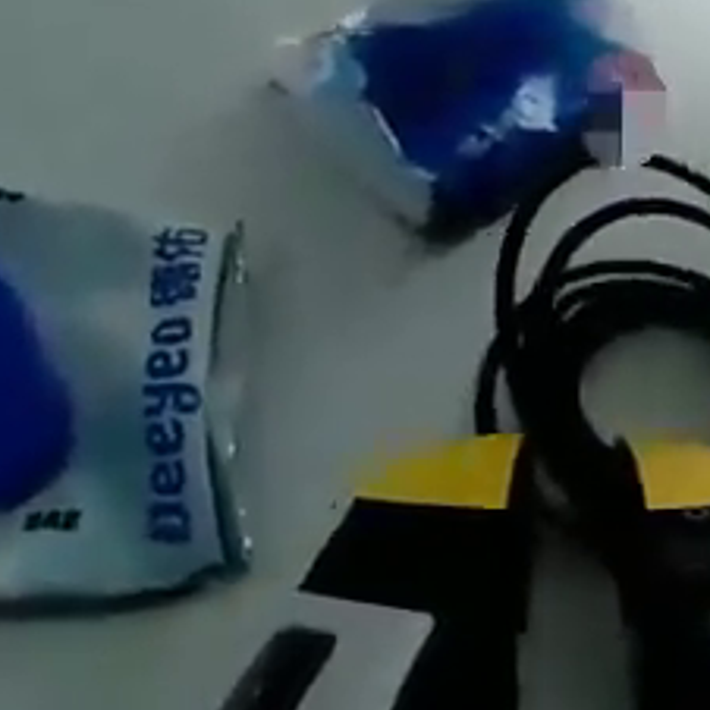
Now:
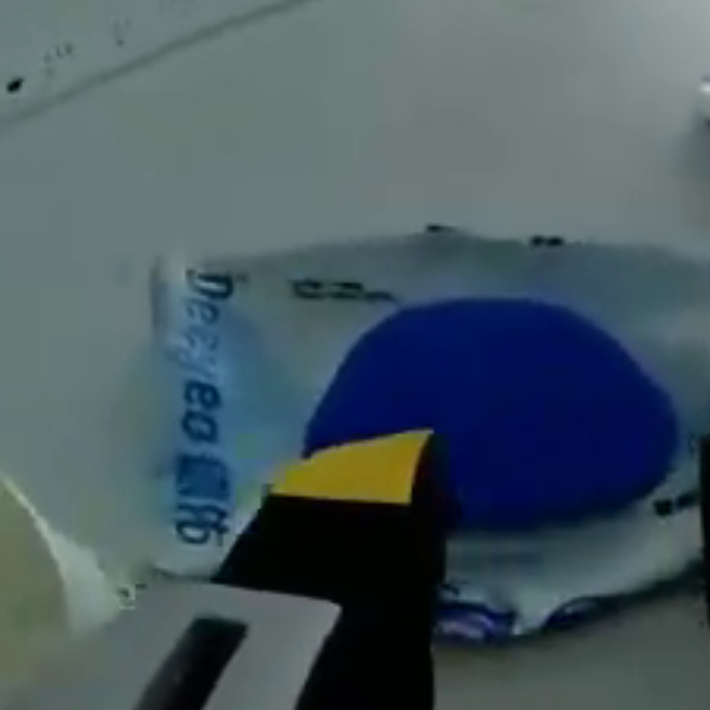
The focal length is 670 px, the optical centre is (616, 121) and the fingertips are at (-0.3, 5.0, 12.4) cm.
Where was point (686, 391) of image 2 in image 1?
[86, 387]
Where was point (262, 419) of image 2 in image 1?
out of view
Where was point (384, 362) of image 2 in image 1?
out of view
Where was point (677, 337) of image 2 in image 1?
[93, 321]
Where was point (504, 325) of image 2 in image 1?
out of view
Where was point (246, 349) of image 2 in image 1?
out of view
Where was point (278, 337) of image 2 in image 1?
out of view
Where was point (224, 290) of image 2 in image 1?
out of view
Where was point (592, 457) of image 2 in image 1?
out of view
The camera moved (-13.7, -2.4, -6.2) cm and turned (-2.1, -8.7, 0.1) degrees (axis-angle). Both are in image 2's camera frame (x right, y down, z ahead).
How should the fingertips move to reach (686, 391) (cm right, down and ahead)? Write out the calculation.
Same point in image 1: (86, 387)
Lens distortion: too large to triangulate
Depth by eye ≈ 20.3 cm
Right of the camera ≈ 2.3 cm
Down from the camera ≈ 8.7 cm
Offset = (right, down, depth) − fingertips = (2.3, 8.7, 20.3) − (-0.3, 5.0, 12.4) = (2.6, 3.7, 7.9) cm
Between the fingers? no
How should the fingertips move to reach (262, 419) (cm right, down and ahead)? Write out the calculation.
Same point in image 1: out of view, so can't triangulate
Depth by eye ≈ 16.7 cm
Right of the camera ≈ -10.7 cm
Down from the camera ≈ 9.0 cm
Offset = (right, down, depth) − fingertips = (-10.7, 9.0, 16.7) − (-0.3, 5.0, 12.4) = (-10.4, 4.0, 4.3) cm
Between the fingers? no
